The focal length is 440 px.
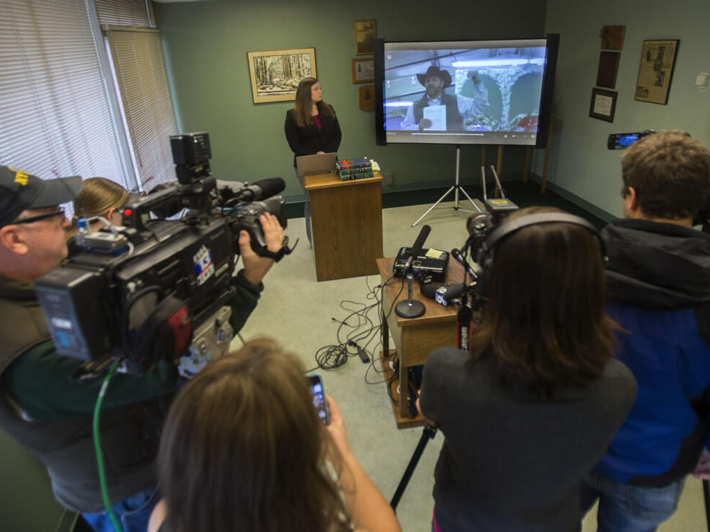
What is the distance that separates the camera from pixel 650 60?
12.9ft

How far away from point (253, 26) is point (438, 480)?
5.13 meters

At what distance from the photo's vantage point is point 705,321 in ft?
3.21

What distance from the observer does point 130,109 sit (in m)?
3.68

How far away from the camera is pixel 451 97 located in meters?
4.66

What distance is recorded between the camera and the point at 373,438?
7.37 feet

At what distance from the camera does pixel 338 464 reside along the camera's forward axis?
0.74 metres

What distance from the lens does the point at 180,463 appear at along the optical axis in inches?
23.9

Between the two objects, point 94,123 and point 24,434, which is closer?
point 24,434

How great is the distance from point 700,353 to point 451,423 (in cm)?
60

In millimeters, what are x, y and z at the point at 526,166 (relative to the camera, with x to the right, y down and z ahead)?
(2257, -1318, 5900)

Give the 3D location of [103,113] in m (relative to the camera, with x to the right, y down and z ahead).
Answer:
(-1.88, -1.14, 3.30)

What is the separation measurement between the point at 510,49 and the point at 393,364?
3.40m

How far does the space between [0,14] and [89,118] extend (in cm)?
89

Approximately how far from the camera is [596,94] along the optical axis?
183 inches

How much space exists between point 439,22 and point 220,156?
3.05 metres

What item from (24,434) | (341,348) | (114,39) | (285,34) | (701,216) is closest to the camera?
(24,434)

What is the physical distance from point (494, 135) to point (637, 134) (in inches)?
126

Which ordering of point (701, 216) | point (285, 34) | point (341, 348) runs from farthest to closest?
point (285, 34) → point (341, 348) → point (701, 216)

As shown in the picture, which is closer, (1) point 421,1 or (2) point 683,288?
(2) point 683,288

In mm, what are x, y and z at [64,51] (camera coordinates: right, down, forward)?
(-1855, -1370, 2818)

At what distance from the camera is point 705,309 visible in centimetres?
98

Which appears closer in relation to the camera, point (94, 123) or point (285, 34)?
point (94, 123)
